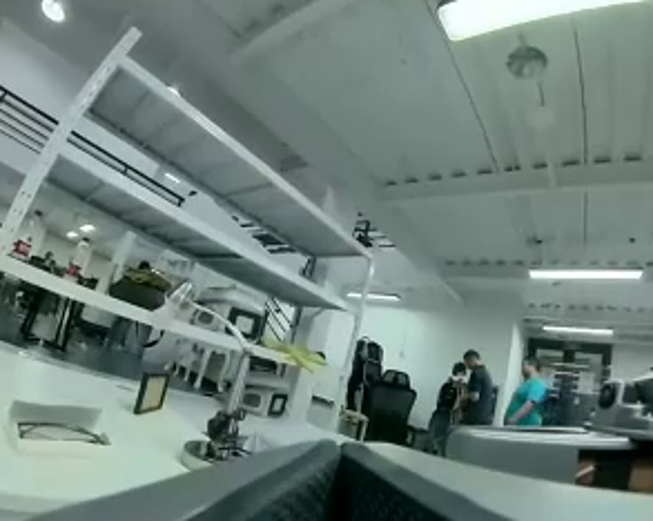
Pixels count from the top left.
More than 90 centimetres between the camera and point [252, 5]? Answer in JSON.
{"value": true}
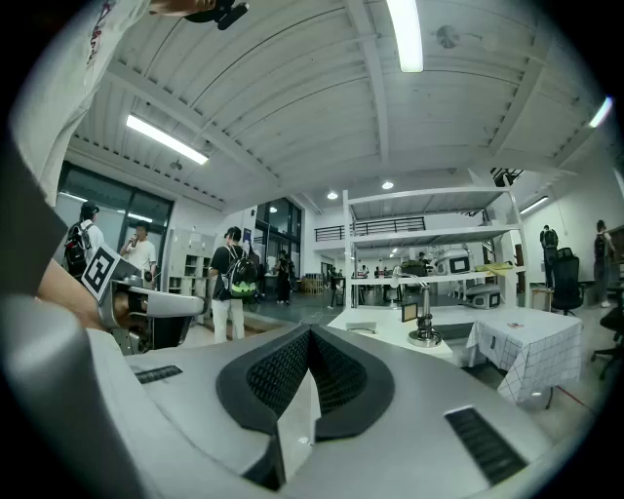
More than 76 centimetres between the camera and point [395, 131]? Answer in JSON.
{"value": true}
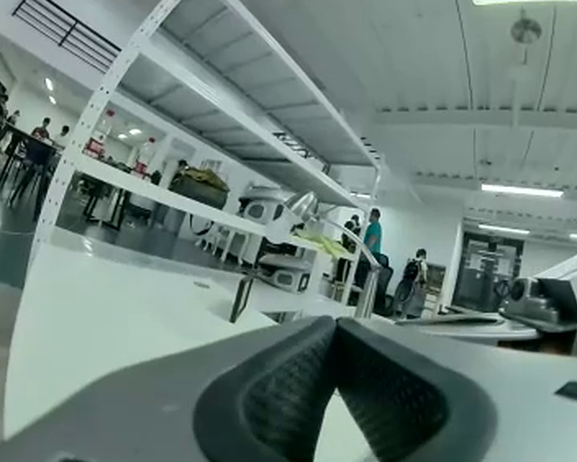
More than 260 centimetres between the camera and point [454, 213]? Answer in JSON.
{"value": true}
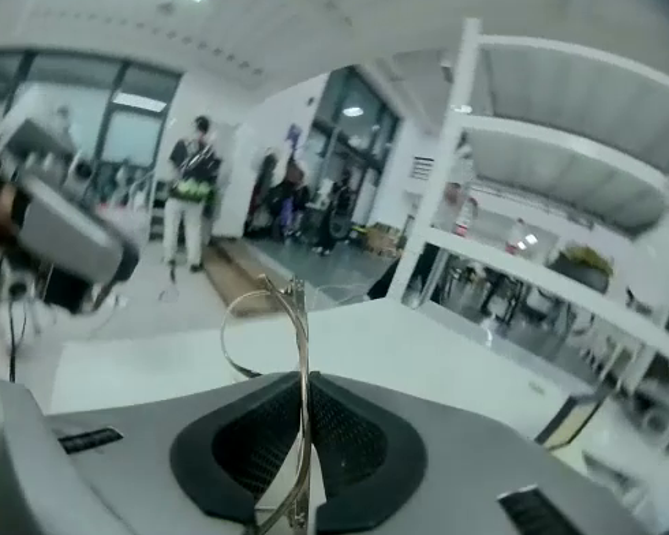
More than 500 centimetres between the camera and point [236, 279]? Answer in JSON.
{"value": false}
